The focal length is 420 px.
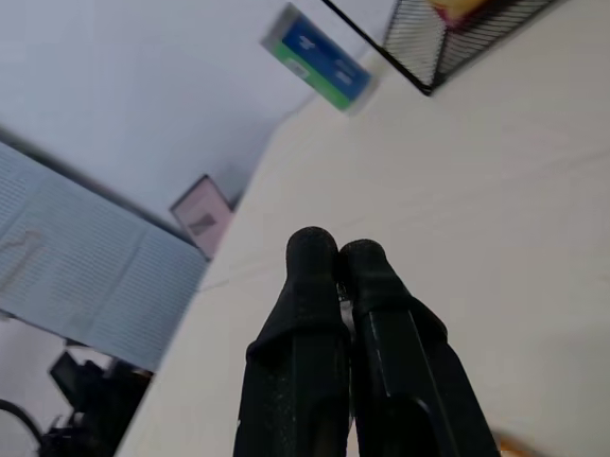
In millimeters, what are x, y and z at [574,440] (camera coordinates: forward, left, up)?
(152, -97, -76)

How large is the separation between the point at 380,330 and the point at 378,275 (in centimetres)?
1.7

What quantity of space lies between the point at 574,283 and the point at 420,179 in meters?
0.161

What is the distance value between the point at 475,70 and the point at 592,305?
0.241 m

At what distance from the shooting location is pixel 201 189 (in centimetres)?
107.5

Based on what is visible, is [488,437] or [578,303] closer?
[488,437]

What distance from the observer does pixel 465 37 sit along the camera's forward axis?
0.399 meters

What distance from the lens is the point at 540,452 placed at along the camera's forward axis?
15.8 cm

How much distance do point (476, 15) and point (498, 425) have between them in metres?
0.350

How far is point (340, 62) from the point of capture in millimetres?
508

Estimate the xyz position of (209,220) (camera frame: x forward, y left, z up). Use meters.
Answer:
(1.138, 0.260, 0.023)

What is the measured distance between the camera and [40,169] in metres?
1.360

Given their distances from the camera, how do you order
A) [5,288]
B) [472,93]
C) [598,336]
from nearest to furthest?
[598,336] < [472,93] < [5,288]

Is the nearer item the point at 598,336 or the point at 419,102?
the point at 598,336

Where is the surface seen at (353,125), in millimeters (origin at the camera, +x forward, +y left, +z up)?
(523, -61, 128)

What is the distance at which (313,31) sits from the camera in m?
0.495

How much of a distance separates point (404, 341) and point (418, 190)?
0.276m

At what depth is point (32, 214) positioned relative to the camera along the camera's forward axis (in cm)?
132.6

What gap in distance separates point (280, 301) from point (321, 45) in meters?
0.484

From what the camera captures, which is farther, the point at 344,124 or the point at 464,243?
the point at 344,124

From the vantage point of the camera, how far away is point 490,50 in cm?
34.8

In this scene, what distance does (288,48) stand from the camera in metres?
0.494

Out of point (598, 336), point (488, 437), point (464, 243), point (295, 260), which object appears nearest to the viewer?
point (488, 437)
